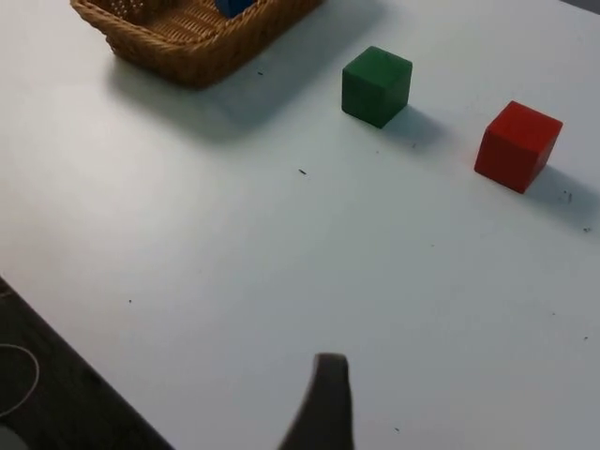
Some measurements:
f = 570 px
**Can the hand, opened 4 centimeters, get around the red cube @ (517, 144)? Yes or no?**
No.

**How much is the distance from the red cube @ (517, 144) to the green cube @ (376, 80)?**
That's roughly 14.3 centimeters.

